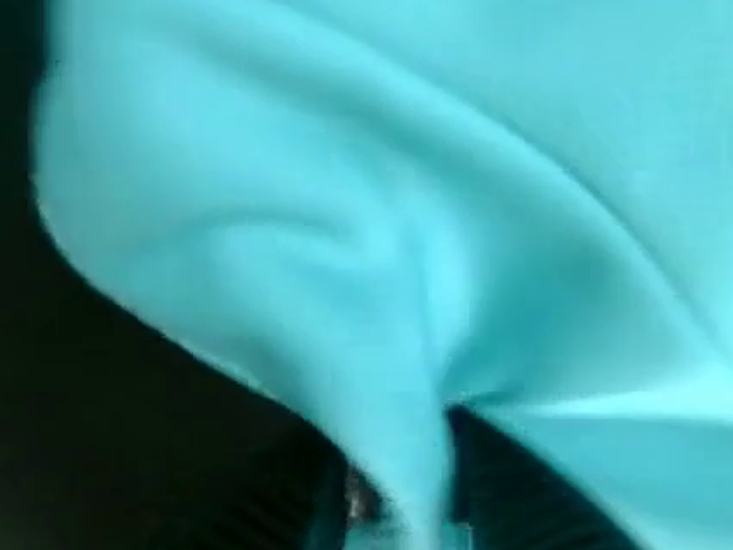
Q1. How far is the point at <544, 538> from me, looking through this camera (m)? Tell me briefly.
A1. The point at <544, 538> sits 0.094 meters from the camera.

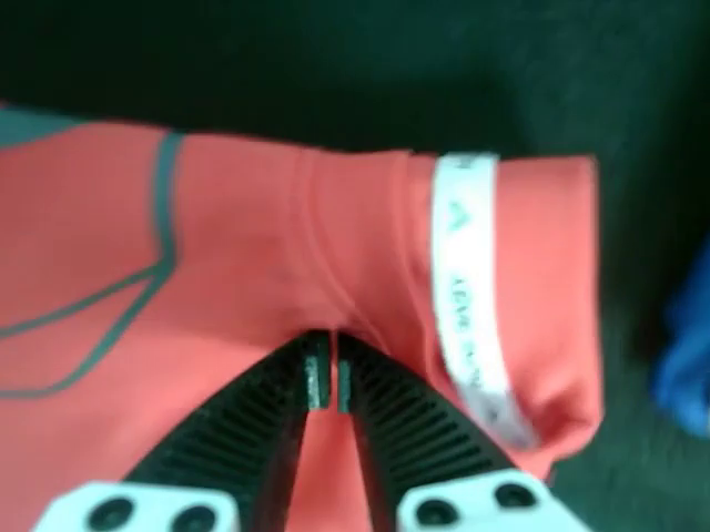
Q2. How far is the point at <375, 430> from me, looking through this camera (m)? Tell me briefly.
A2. The point at <375, 430> sits 0.095 meters from the camera.

